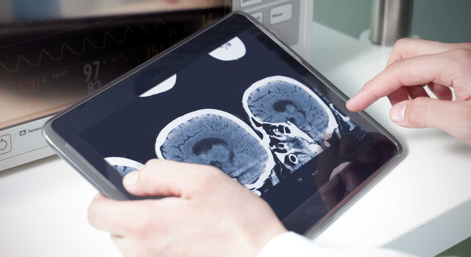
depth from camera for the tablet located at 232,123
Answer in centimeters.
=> 56.0 centimeters.
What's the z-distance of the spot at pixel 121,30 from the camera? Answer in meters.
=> 0.591 meters.
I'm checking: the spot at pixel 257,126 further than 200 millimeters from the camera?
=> Yes.
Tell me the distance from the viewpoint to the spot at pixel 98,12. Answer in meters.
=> 0.570 meters.
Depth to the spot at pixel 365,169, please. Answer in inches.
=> 22.4 inches.
